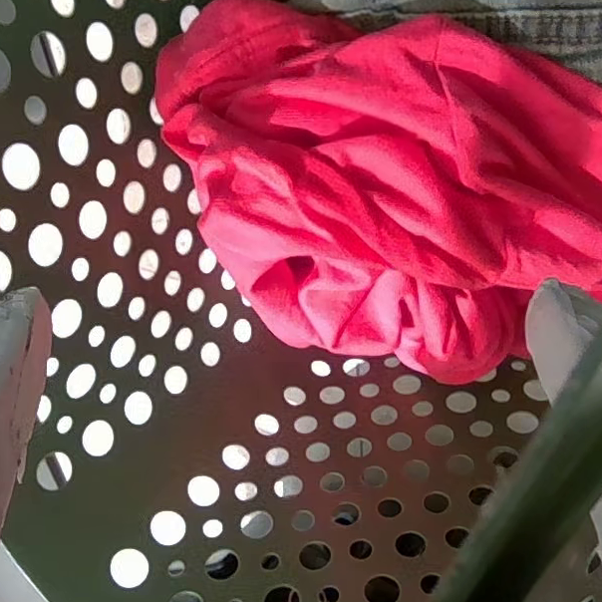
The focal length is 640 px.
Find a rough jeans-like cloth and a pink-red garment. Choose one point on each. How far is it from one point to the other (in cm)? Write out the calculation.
Rough jeans-like cloth: at (581, 17), depth ≈ 23.9 cm
Pink-red garment: at (427, 173), depth ≈ 25.1 cm
Offset across the image ≈ 7.9 cm
Depth offset = 25.1 − 23.9 = 1.2 cm
Total distance = √(offset across the image² + depth offset²) = √(7.9² + 1.2²) = 8.0 cm
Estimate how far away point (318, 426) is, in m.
0.39
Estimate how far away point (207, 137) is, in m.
0.27
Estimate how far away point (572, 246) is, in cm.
26.4
